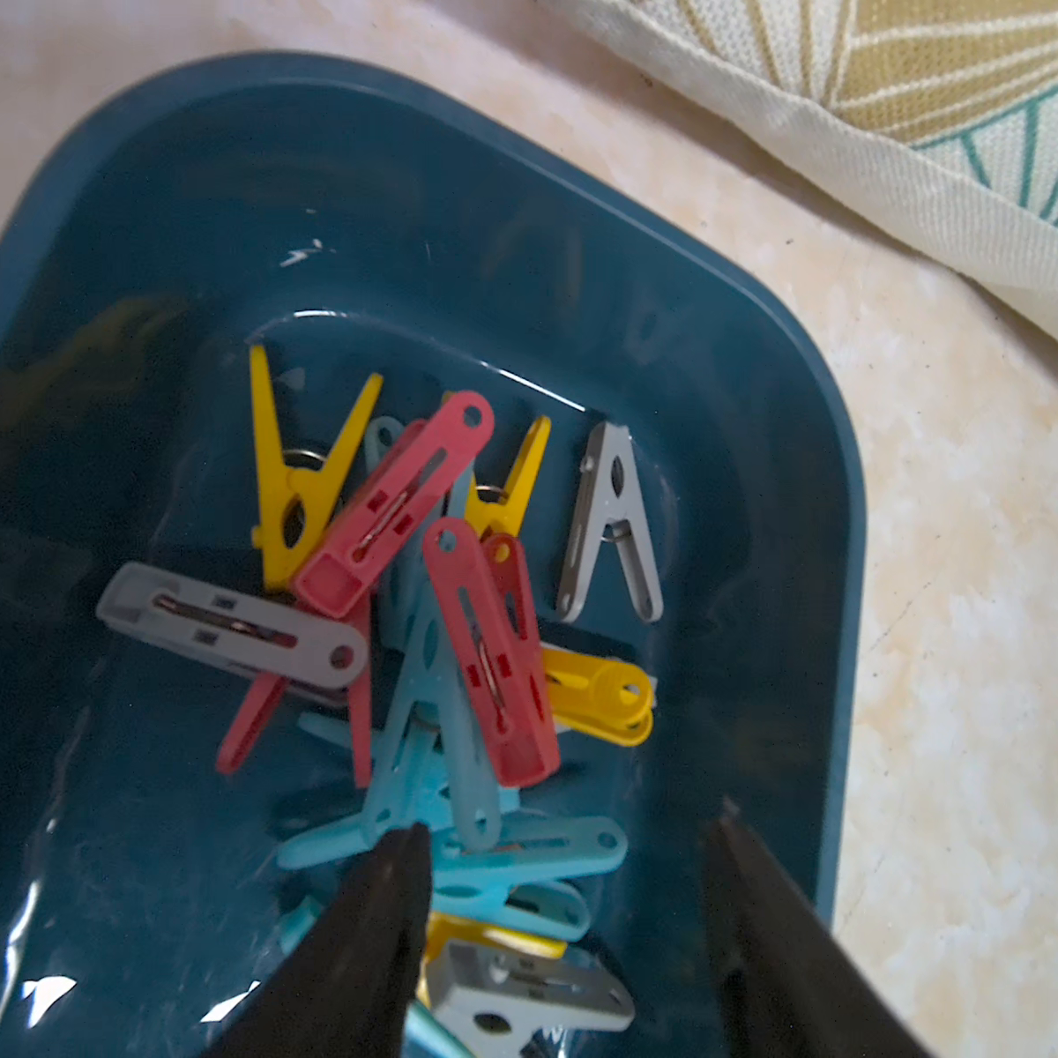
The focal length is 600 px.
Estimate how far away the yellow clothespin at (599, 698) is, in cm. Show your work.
Physical span ≈ 2.5 cm
Edge pixels: (548, 688), (651, 709)
Span in the image = √((651 − 548)² + (709 − 688)²) = 105 px
Distance = focal length × physical span ÷ span in the image = 600 × 2.5 ÷ 105 = 14.3 cm
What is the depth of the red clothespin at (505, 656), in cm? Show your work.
Physical span ≈ 5.5 cm
Edge pixels: (462, 519), (543, 778)
Span in the image = √((543 − 462)² + (778 − 519)²) = 271 px
Distance = focal length × physical span ÷ span in the image = 600 × 5.5 ÷ 271 = 12.2 cm
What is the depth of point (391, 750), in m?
0.132
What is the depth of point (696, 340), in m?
0.150
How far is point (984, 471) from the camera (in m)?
0.266
